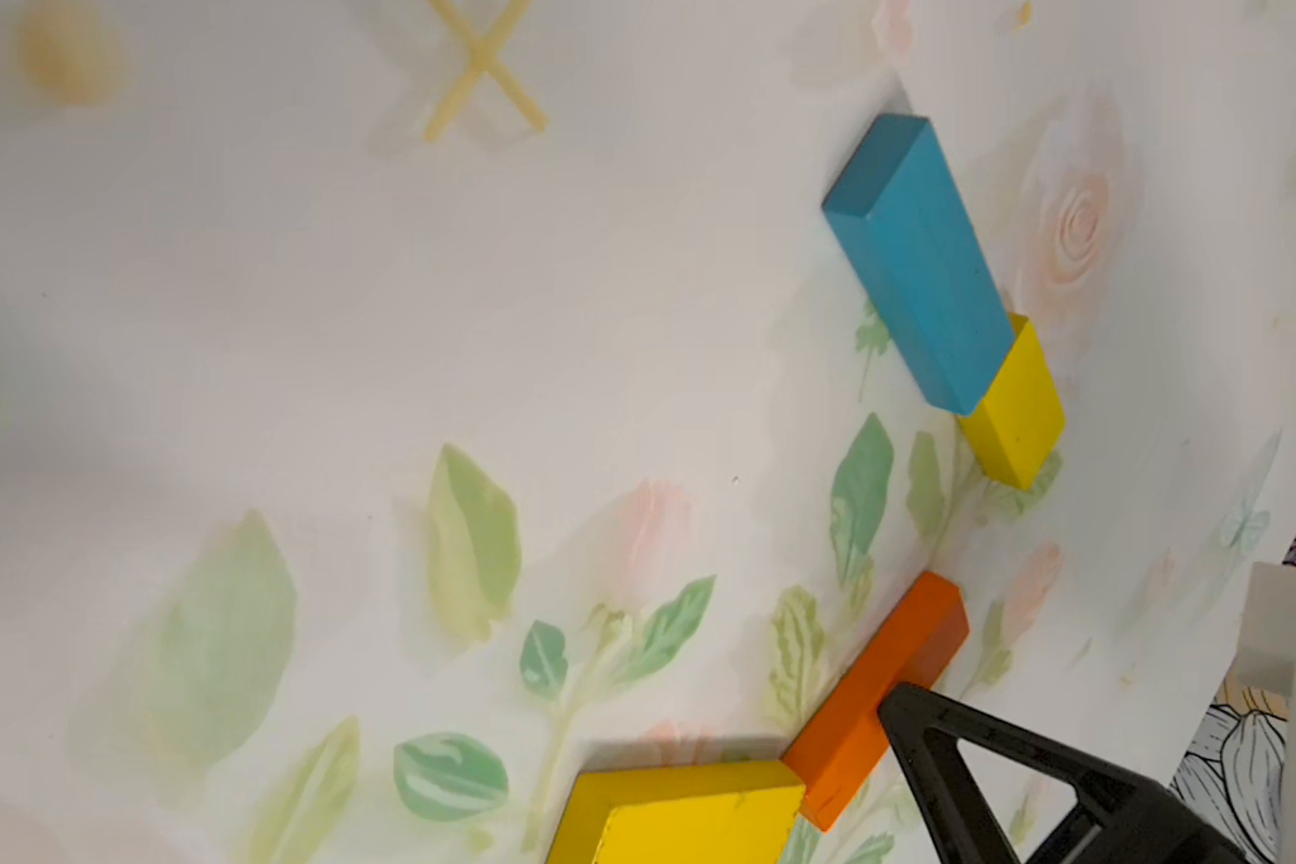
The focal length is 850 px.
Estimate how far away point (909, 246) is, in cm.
21.5
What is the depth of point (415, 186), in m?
0.143
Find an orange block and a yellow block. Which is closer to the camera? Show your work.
Orange block: pixel (841, 745), depth ≈ 27.6 cm
Yellow block: pixel (655, 830), depth ≈ 22.5 cm
Depths: 22.5 < 27.6
Closer: yellow block
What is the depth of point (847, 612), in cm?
27.3
